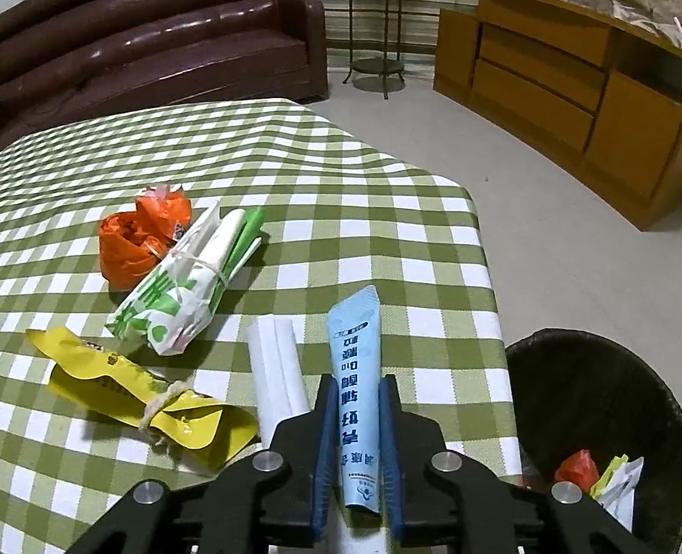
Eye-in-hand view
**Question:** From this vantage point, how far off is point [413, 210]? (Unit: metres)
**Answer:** 0.204 m

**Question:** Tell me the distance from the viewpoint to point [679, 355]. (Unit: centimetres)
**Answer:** 73.4 cm

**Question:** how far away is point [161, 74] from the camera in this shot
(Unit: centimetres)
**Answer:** 136.2 cm

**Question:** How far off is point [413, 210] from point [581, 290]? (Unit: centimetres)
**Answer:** 93.5 cm

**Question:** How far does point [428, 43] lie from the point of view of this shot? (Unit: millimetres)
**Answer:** 1825 mm

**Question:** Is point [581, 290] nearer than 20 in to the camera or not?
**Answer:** no

